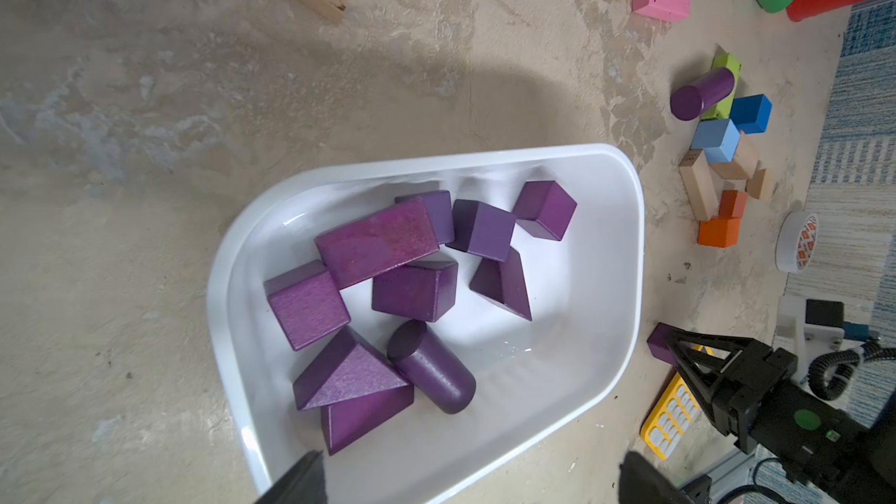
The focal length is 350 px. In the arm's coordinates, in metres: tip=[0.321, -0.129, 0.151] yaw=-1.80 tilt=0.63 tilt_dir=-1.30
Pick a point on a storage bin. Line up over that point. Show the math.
Storage bin: pixel (635, 239)
Going straight down, the gripper lands at: (363, 337)
Error right in the image ≈ 0.178 m
Error up in the image ≈ 0.043 m
Image right, in the arm's axes = (cos(yaw), sin(yaw)) = (cos(-1.80), sin(-1.80)) = (-0.227, -0.974)
Image up, in the arm's axes = (-sin(yaw), cos(yaw)) = (0.974, -0.227)
Move = error right * image right + error up * image up = 0.178 * (-0.227, -0.974) + 0.043 * (0.974, -0.227) = (0.001, -0.183) m
New position = tip + move = (0.321, -0.129) + (0.001, -0.183) = (0.322, -0.312) m
Length of the move = sqrt(0.001^2 + (-0.183)^2) = 0.183 m
Already lined up (within 0.02 m)? 0.183 >= 0.02, so no
